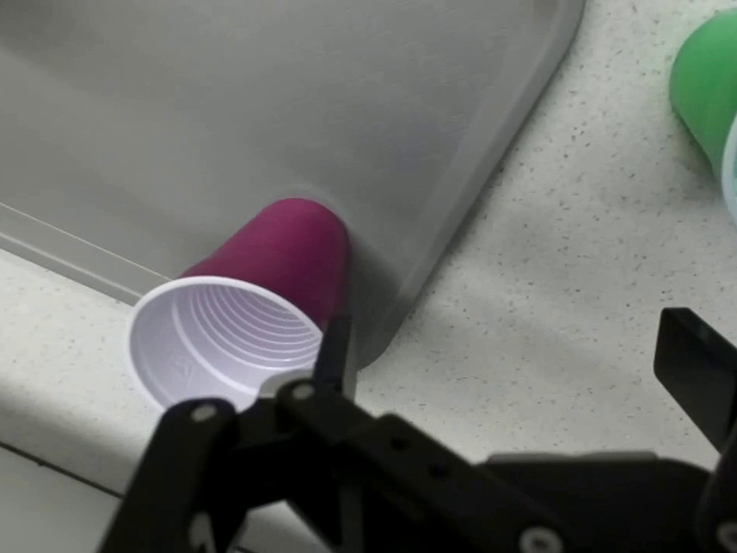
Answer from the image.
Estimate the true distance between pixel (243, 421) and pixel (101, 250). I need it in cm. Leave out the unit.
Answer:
30.1
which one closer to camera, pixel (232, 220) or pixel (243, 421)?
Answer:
pixel (243, 421)
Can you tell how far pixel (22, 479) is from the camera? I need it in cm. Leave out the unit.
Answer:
47.4
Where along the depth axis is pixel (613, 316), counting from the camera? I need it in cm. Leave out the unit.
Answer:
33.5
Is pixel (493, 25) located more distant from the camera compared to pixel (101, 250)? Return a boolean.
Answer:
False
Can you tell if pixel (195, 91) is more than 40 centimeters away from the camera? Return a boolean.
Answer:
False
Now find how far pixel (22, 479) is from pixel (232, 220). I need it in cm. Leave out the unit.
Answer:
30.7
